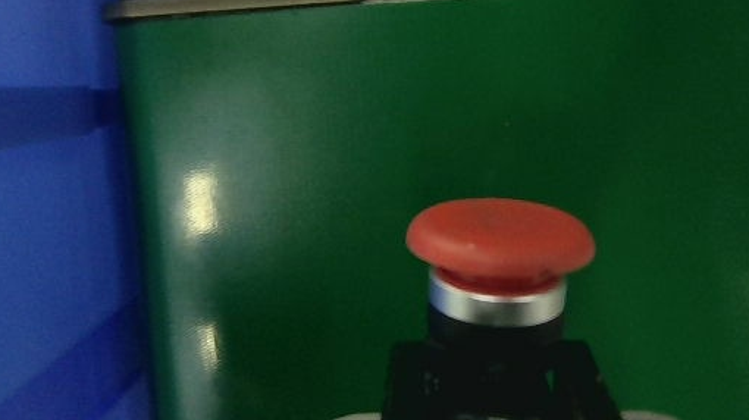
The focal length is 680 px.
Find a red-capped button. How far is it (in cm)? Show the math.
Position in the image: (500, 247)
Opposite edges: (409, 245), (594, 245)
Apparent span = 594 - 409 = 185 px
Physical span: about 4.2 cm
Distance from the camera = focal length * physical span / apparent span = 680 * 4.2 / 185 = 15.4 cm
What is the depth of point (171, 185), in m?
0.202
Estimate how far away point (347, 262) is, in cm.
20.3
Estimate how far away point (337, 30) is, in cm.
19.7
